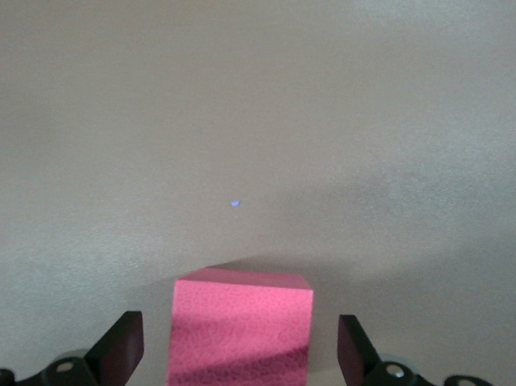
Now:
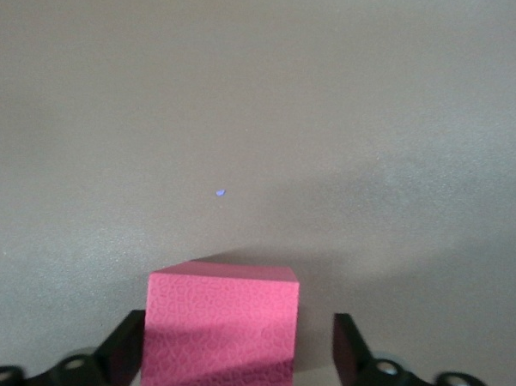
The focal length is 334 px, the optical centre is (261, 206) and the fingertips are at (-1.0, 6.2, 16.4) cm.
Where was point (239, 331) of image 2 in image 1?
[257, 335]
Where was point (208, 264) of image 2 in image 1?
[225, 271]
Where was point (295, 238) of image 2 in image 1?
[305, 246]
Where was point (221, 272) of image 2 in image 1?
[240, 279]
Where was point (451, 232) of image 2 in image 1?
[451, 243]
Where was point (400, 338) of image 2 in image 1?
[404, 342]
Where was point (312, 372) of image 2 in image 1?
[322, 374]
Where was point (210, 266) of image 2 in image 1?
[228, 273]
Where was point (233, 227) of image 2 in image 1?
[247, 236]
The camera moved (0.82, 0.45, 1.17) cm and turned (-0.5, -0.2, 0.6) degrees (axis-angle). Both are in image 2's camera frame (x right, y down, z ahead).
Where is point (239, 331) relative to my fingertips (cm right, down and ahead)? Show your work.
In image 1: (257, 335)
Lens distortion: small
With the camera's turn undone = (257, 335) rotated by (0.5, 0.2, -0.6) degrees = (260, 332)
Shift in x = 260 − 239 = 21 px
Pixels from centre = 260 − 261 = -1 px
Depth = (focal length × move right − pixels from centre × move ahead) ÷ shift = (334 × 0.82 − (-1) × 1.17) ÷ 21 = (273.88 − (-1.17)) ÷ 21 = 275.05 ÷ 21 = 13.1 cm
Right of the camera = (x − centre x) × depth ÷ focal length = (239 − 261) × 13.1 ÷ 334 = -0.9 cm
Down from the camera = (y − centre y) × depth ÷ focal length = (331 − 206) × 13.1 ÷ 334 = 4.9 cm
Offset = (right, down, depth) − fingertips = (-0.9, 4.9, 13.1) − (-1.0, 6.2, 16.4) = (0.1, -1.3, -3.3) cm
Would the fingertips close on that exact spot? maybe
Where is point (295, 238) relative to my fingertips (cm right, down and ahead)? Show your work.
In image 1: (305, 246)
Lens distortion: small
With the camera's turn undone = (305, 246) rotated by (0.5, 0.2, -0.6) degrees = (307, 243)
Shift in x = 307 − 295 = 12 px
Pixels from centre = 307 − 261 = 46 px
Depth = (focal length × move right − pixels from centre × move ahead) ÷ shift = (334 × 0.82 − 46 × 1.17) ÷ 12 = (273.88 − 53.82) ÷ 12 = 220.06 ÷ 12 = 18.3 cm
Right of the camera = (x − centre x) × depth ÷ focal length = (295 − 261) × 18.3 ÷ 334 = 1.9 cm
Down from the camera = (y − centre y) × depth ÷ focal length = (238 − 206) × 18.3 ÷ 334 = 1.8 cm
Offset = (right, down, depth) − fingertips = (1.9, 1.8, 18.3) − (-1.0, 6.2, 16.4) = (2.9, -4.4, 1.9) cm
Would the fingertips close on that exact spot? no
